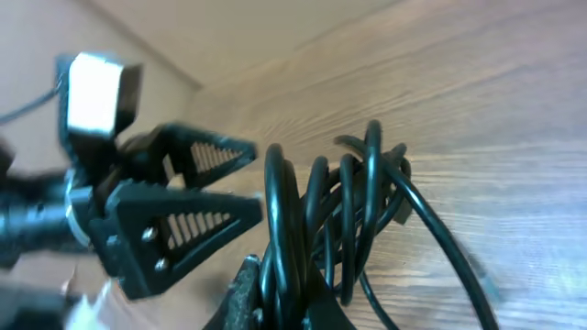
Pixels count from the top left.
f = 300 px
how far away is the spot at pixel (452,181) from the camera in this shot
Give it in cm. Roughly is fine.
38 centimeters.
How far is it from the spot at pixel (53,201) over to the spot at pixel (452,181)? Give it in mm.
409 millimeters.
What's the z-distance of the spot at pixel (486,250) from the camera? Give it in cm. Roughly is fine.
33 centimeters.
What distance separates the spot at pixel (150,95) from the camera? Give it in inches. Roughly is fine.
41 inches.
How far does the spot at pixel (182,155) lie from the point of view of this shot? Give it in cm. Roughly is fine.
26 centimeters.
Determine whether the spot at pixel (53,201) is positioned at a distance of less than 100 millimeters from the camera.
No.
